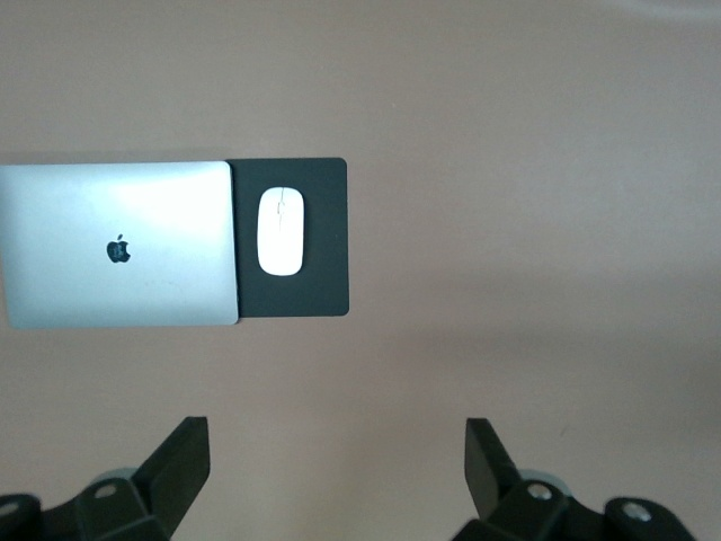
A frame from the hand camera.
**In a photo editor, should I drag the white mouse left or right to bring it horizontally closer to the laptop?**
Left.

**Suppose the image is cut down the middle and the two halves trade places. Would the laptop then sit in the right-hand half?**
Yes.

